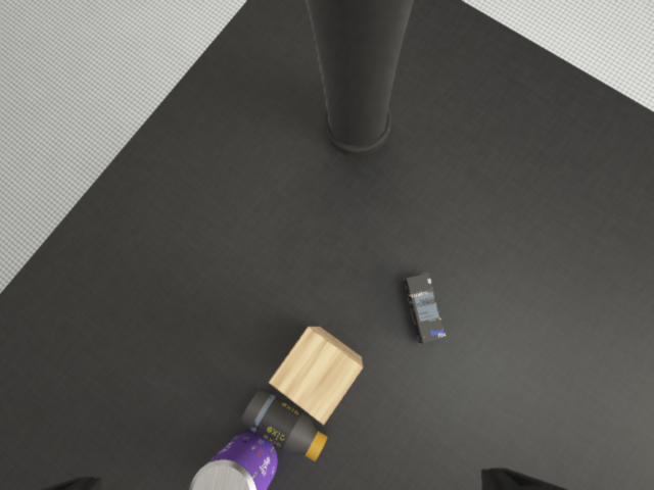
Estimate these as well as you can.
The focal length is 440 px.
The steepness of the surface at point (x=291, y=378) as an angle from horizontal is 0 degrees.
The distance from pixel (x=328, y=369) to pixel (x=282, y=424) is 13.3 cm.
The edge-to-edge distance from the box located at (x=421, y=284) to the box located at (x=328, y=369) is 7.3 cm.
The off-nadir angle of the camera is 11 degrees.
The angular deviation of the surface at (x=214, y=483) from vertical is 90 degrees.
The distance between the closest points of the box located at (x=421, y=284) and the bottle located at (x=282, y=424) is 15.5 cm.
